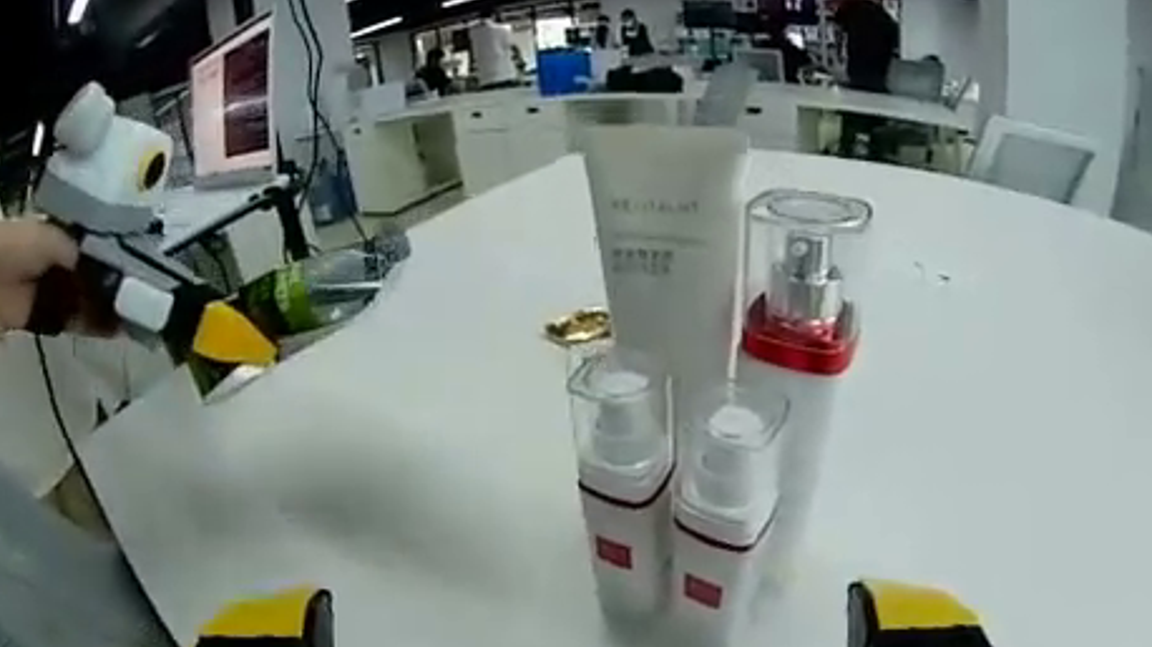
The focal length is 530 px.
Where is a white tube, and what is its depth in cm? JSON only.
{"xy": [665, 182], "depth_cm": 16.9}
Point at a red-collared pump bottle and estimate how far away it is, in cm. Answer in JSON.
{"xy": [622, 383], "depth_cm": 16.2}
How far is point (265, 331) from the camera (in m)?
0.247
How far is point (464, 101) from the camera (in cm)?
295.4
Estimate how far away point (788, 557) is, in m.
0.212
